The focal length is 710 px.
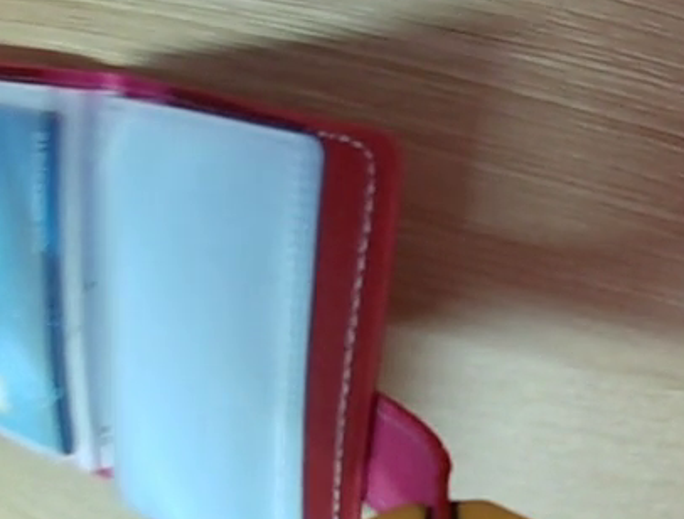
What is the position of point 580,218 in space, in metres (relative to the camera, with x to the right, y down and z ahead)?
(0.043, -0.007, 0.125)

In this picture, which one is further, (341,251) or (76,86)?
(76,86)

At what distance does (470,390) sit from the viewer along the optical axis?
0.461 feet

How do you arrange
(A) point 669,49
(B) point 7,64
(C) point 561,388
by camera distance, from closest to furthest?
(A) point 669,49, (C) point 561,388, (B) point 7,64

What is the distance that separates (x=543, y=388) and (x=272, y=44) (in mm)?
86

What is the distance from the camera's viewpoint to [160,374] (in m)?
0.14

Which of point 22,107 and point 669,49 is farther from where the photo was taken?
point 22,107

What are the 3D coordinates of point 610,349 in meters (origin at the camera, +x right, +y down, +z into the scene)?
(0.051, 0.018, 0.130)

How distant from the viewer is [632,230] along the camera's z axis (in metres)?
0.12

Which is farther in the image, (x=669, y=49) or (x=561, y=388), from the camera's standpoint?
(x=561, y=388)

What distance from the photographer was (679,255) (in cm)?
12.1

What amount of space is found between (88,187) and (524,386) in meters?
0.10

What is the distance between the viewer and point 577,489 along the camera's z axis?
14.0cm

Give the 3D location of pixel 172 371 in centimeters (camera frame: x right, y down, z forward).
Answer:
(-3.4, 2.3, 13.9)

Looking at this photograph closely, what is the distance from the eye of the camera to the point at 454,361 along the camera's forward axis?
14.0cm

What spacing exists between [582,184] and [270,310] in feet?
0.20

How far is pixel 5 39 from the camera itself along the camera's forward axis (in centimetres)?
15.4

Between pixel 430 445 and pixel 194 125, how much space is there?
6.9 centimetres

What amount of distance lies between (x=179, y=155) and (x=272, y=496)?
0.07 m

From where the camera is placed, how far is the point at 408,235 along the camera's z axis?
0.14 metres

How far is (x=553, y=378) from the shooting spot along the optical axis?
0.441 feet

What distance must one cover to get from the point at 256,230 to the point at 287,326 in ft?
0.06

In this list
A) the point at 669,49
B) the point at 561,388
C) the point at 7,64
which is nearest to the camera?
the point at 669,49
